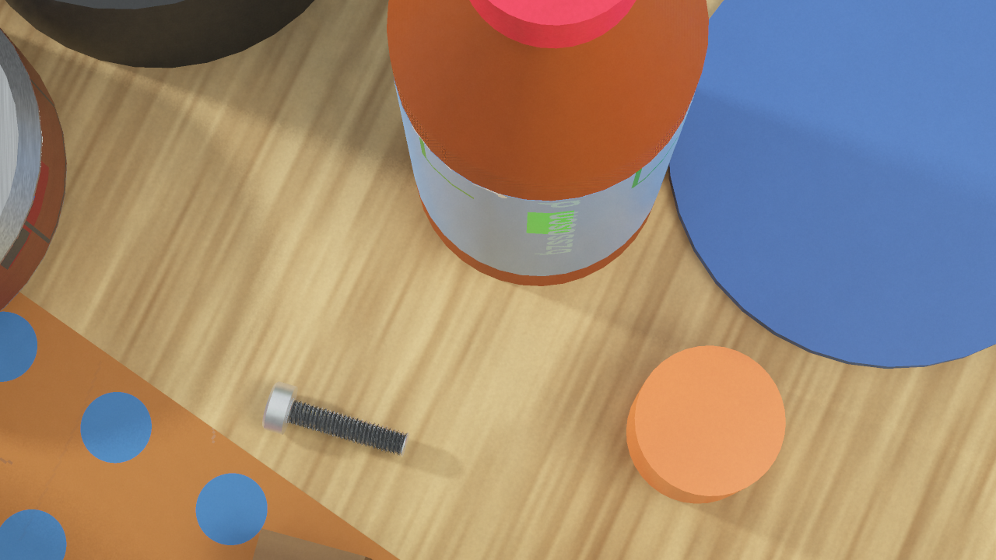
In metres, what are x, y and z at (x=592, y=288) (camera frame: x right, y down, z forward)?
(0.022, 0.002, 0.476)

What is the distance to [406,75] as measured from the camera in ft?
1.18

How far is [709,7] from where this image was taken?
1.596 ft

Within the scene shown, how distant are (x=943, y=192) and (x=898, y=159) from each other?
0.01 m

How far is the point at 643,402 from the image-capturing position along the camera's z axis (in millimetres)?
440

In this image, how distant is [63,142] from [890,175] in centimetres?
19.1

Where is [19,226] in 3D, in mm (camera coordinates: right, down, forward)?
(-103, -12, 446)

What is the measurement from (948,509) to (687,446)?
70 mm

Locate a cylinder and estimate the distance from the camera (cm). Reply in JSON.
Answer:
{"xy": [706, 425], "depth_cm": 43.9}

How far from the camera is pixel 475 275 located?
0.48 m

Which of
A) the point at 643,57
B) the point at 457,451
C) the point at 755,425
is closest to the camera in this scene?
the point at 643,57

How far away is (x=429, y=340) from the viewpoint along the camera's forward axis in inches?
18.66

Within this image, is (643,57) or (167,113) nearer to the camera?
(643,57)

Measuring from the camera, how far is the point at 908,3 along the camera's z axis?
1.582 feet

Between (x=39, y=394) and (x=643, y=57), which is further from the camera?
(x=39, y=394)

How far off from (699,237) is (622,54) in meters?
0.14

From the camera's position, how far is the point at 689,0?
356 millimetres

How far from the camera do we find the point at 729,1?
482 millimetres
